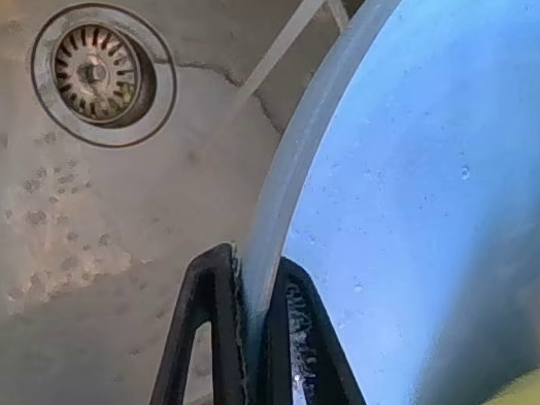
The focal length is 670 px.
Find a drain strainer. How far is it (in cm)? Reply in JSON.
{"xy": [101, 63], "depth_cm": 53.6}
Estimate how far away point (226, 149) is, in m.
0.569
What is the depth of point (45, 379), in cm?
48.8
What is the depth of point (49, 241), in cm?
50.2
